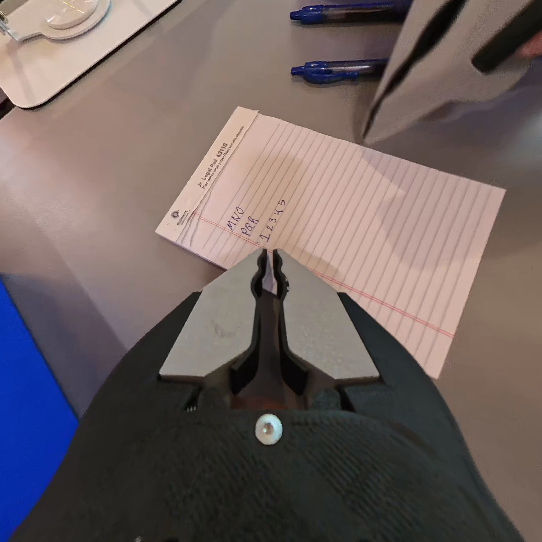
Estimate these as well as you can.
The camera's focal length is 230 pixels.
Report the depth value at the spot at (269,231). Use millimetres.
I'd say 164 mm.
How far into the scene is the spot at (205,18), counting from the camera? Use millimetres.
Roughly 233 mm from the viewpoint.
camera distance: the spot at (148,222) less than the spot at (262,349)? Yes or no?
No.
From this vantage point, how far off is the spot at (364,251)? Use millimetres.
The spot at (364,251) sits about 151 mm away.
